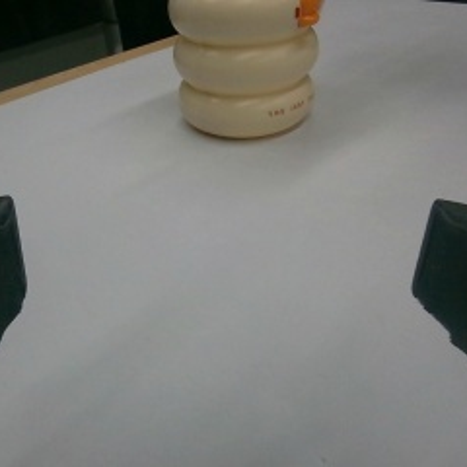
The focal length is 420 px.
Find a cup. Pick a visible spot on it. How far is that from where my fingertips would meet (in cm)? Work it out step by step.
Where the fingertips would meet: pixel (226, 241), depth ~ 11.2 cm
Cup: pixel (246, 74), depth ~ 27.7 cm
Forward = object depth - fingertip depth = 27.7 - 11.2 = 16.5 cm
Right of the fingertips ~ 2.8 cm
Down from the fingertips ~ -10.6 cm
Straight-line distance = sqrt(forward**2 + right**2 + down**2) = sqrt(16.5**2 + 2.8**2 + (-10.6)**2) = 19.8 cm
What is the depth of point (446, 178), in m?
0.26
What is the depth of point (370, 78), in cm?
38.8
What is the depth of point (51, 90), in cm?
43.8
